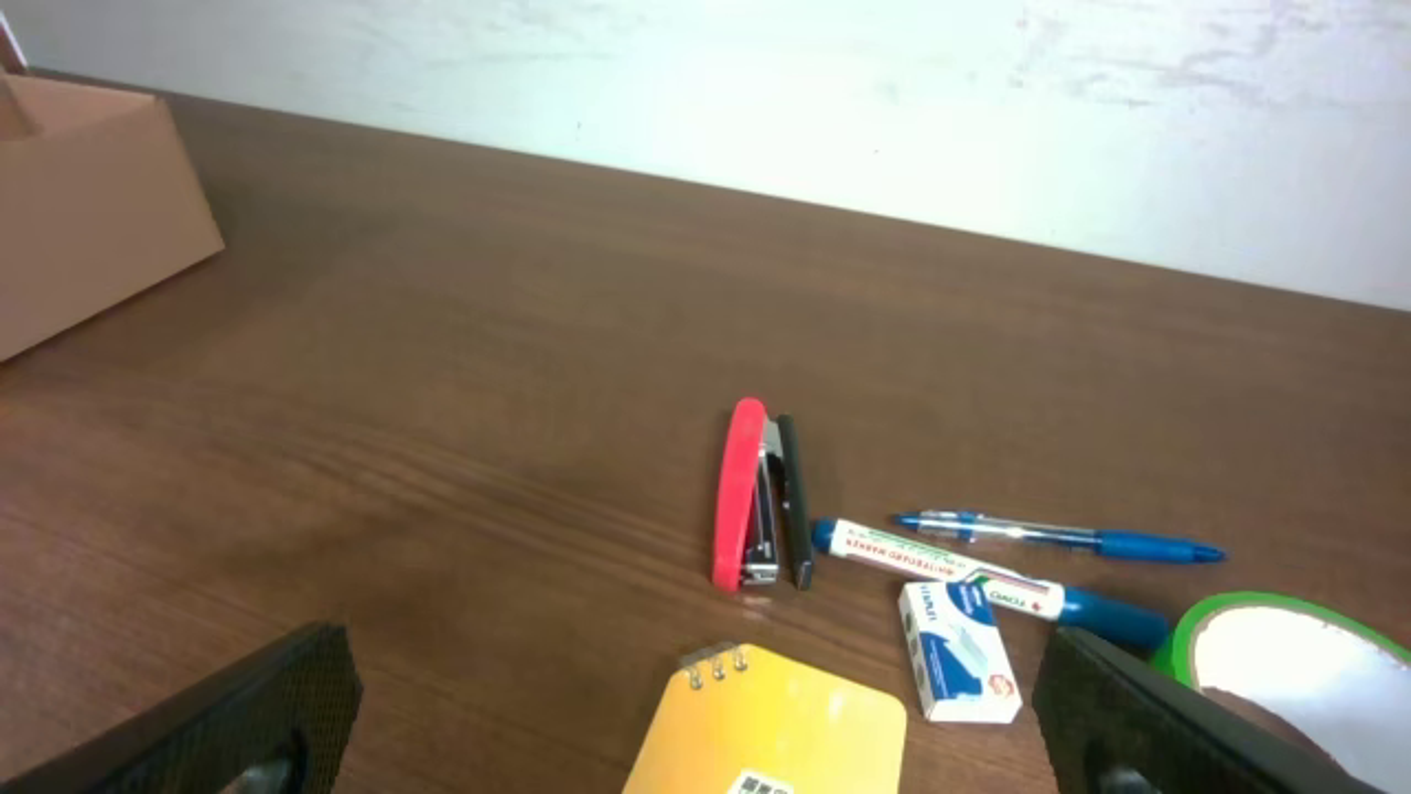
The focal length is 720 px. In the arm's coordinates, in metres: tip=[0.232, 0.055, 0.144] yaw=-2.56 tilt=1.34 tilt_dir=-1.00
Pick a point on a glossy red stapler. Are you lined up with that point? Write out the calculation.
Glossy red stapler: pixel (750, 497)
Where the gripper would land if lowered straight down: below the picture
Error right in the picture ≈ 0.028 m
Error up in the picture ≈ 0.164 m
Picture right, in the arm's axes = (cos(yaw), sin(yaw)) = (cos(-2.56), sin(-2.56)) = (-0.836, -0.549)
Picture up, in the arm's axes = (-sin(yaw), cos(yaw)) = (0.549, -0.836)
Move = error right × picture right + error up × picture up = 0.028 × (-0.836, -0.549) + 0.164 × (0.549, -0.836) = (0.067, -0.152) m
New position = tip + move = (0.232, 0.055) + (0.067, -0.152) = (0.299, -0.097) m
Length of the move = √(0.067² + (-0.152)²) = 0.166 m
Lined up (within 0.02 m)? 0.166 ≥ 0.02, so no
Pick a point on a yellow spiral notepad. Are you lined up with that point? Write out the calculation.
Yellow spiral notepad: pixel (770, 739)
Where the gripper would land if lowered straight down: below the picture
Error right in the picture ≈ 0.029 m
Error up in the picture ≈ 0.061 m
Picture right, in the arm's axes = (cos(yaw), sin(yaw)) = (cos(-2.56), sin(-2.56)) = (-0.836, -0.549)
Picture up, in the arm's axes = (-sin(yaw), cos(yaw)) = (0.549, -0.836)
Move = error right × picture right + error up × picture up = 0.029 × (-0.836, -0.549) + 0.061 × (0.549, -0.836) = (0.009, -0.067) m
New position = tip + move = (0.232, 0.055) + (0.009, -0.067) = (0.241, -0.012) m
Length of the move = √(0.009² + (-0.067)²) = 0.068 m
Lined up (within 0.02 m)? 0.068 ≥ 0.02, so no
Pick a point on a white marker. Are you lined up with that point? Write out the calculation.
White marker: pixel (905, 554)
Where the gripper would land if lowered straight down: below the picture
Error right in the picture ≈ 0.091 m
Error up in the picture ≈ 0.140 m
Picture right, in the arm's axes = (cos(yaw), sin(yaw)) = (cos(-2.56), sin(-2.56)) = (-0.836, -0.549)
Picture up, in the arm's axes = (-sin(yaw), cos(yaw)) = (0.549, -0.836)
Move = error right × picture right + error up × picture up = 0.091 × (-0.836, -0.549) + 0.140 × (0.549, -0.836) = (0.001, -0.167) m
New position = tip + move = (0.232, 0.055) + (0.001, -0.167) = (0.233, -0.112) m
Length of the move = √(0.001² + (-0.167)²) = 0.167 m
Lined up (within 0.02 m)? 0.167 ≥ 0.02, so no
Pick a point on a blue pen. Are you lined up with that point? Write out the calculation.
Blue pen: pixel (1059, 537)
Where the gripper would land if lowered straight down: below the picture
Error right in the picture ≈ 0.166 m
Error up in the picture ≈ 0.159 m
Picture right, in the arm's axes = (cos(yaw), sin(yaw)) = (cos(-2.56), sin(-2.56)) = (-0.836, -0.549)
Picture up, in the arm's axes = (-sin(yaw), cos(yaw)) = (0.549, -0.836)
Move = error right × picture right + error up × picture up = 0.166 × (-0.836, -0.549) + 0.159 × (0.549, -0.836) = (-0.051, -0.224) m
New position = tip + move = (0.232, 0.055) + (-0.051, -0.224) = (0.181, -0.169) m
Length of the move = √((-0.051)² + (-0.224)²) = 0.230 m
Lined up (within 0.02 m)? 0.230 ≥ 0.02, so no
